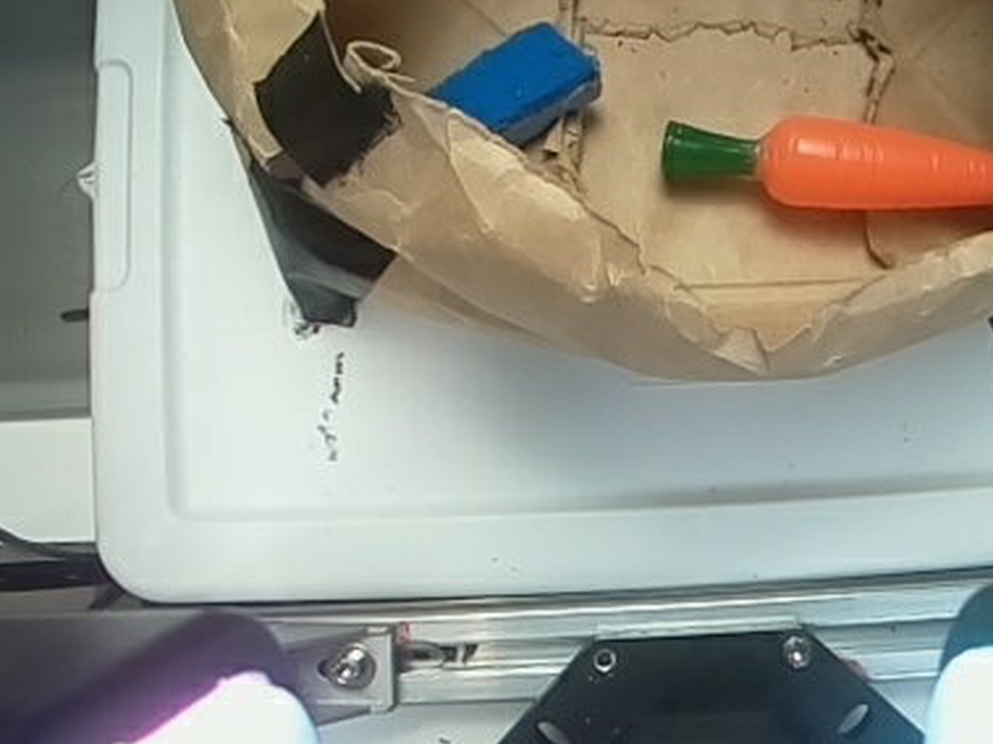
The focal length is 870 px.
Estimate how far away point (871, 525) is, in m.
0.280
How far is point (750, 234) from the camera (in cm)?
28.9
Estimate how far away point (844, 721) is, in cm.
25.0
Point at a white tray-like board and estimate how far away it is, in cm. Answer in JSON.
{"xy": [396, 454], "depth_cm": 28.8}
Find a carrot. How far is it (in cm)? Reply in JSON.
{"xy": [816, 163], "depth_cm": 26.6}
